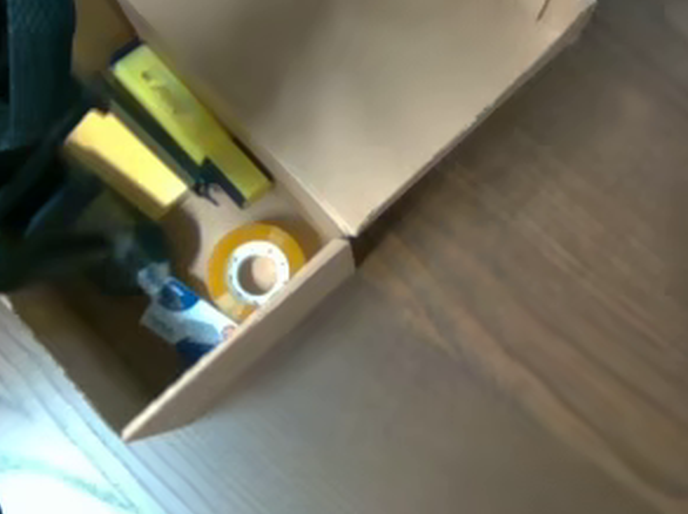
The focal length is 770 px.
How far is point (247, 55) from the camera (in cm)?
35.1
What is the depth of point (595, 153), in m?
0.45
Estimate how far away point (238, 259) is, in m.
0.43
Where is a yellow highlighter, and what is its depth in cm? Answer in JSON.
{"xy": [205, 141], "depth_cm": 41.4}
